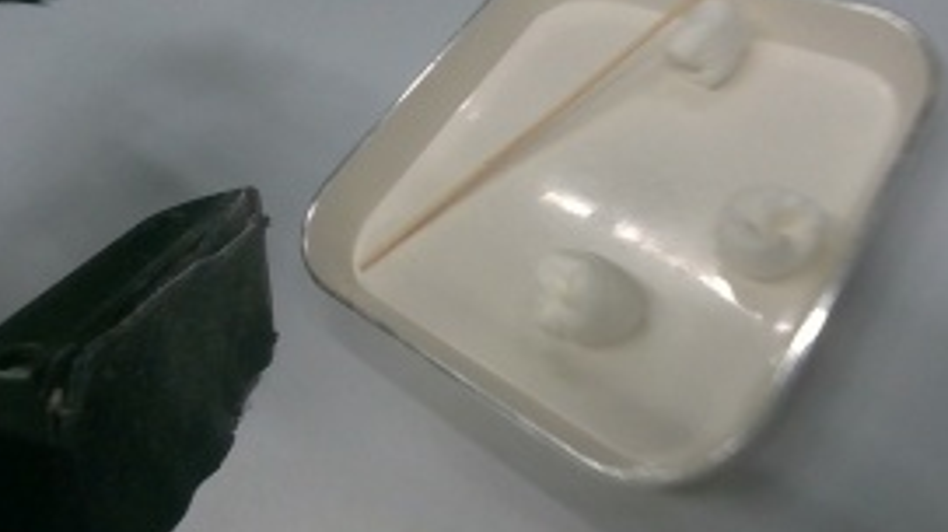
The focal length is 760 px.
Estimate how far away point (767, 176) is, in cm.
21.6
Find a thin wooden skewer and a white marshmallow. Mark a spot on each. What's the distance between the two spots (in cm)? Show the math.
Thin wooden skewer: pixel (690, 1), depth ≈ 25.7 cm
White marshmallow: pixel (592, 295), depth ≈ 19.3 cm
Gap in the image plane ≈ 9.6 cm
Depth gap = 25.7 − 19.3 = 6.4 cm
Distance = √(gap in the image plane² + depth gap²) = √(9.6² + 6.4²) = 11.5 cm
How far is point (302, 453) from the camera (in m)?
0.21
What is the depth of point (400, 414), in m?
0.21
